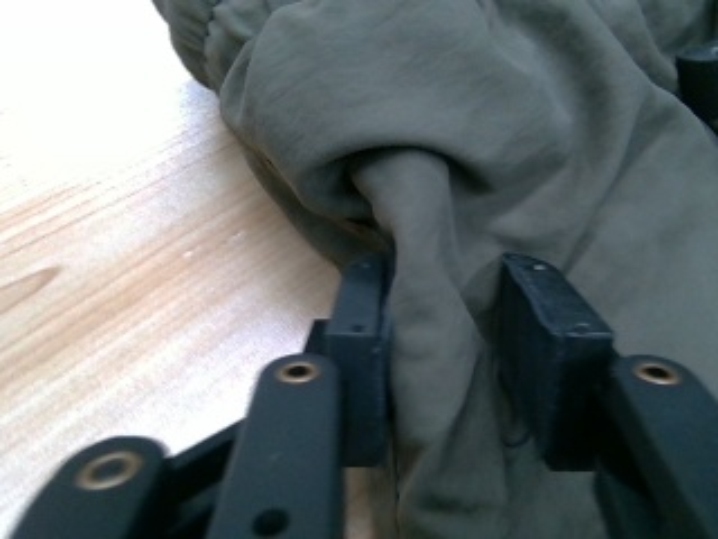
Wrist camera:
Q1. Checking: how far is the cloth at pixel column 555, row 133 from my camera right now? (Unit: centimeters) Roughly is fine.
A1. The camera is separated from the cloth at pixel column 555, row 133 by 10 cm.

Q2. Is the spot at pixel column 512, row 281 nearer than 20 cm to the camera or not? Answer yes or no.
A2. yes

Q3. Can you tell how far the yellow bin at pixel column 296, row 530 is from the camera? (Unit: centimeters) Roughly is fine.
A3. I don't see the yellow bin anywhere in the frame.

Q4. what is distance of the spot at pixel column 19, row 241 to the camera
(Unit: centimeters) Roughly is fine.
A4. Measured from the camera, the spot at pixel column 19, row 241 is 12 cm away.

